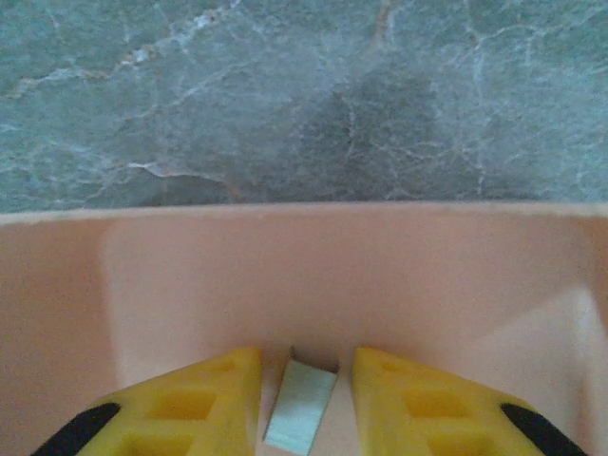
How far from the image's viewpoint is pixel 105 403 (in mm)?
64

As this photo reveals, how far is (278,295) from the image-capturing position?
0.09 metres

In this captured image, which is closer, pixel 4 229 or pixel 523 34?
pixel 523 34

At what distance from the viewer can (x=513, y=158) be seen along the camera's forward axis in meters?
0.08

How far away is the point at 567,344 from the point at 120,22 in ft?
0.41

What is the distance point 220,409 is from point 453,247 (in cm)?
5.8

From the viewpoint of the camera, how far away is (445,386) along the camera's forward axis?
7.0cm

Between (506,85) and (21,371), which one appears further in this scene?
(21,371)

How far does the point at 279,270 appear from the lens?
9.0 cm

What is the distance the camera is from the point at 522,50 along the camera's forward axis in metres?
0.07

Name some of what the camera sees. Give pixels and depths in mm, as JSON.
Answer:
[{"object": "salmon-pink tray", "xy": [304, 266], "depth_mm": 89}]

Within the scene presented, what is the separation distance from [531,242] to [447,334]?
0.03 m

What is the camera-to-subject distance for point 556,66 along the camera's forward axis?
0.07m

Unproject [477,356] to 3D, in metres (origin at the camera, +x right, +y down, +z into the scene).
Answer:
(0.040, 0.031, 0.088)

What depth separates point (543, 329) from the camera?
3.31 inches

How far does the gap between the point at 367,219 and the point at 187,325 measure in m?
0.05

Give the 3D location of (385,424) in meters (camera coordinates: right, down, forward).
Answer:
(0.013, 0.033, 0.062)
